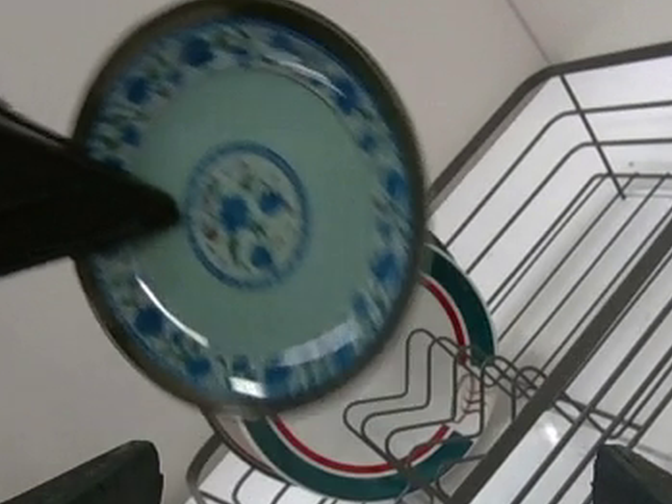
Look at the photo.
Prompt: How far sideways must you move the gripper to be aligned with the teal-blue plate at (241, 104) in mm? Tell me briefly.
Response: 54 millimeters left, approximately.

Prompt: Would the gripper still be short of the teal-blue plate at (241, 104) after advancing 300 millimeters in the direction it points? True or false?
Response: false

